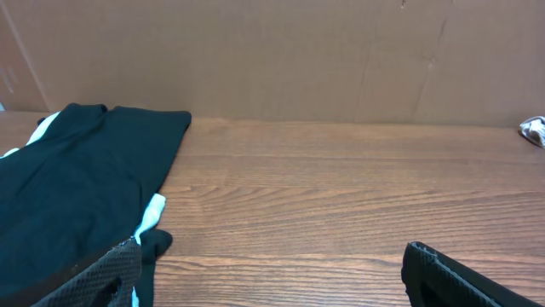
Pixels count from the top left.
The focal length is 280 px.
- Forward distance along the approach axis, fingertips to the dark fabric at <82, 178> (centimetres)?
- 22.2 centimetres
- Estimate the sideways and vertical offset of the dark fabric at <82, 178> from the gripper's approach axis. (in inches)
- 9.4 inches left, 4.1 inches down
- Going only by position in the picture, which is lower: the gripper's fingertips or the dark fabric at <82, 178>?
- the gripper's fingertips
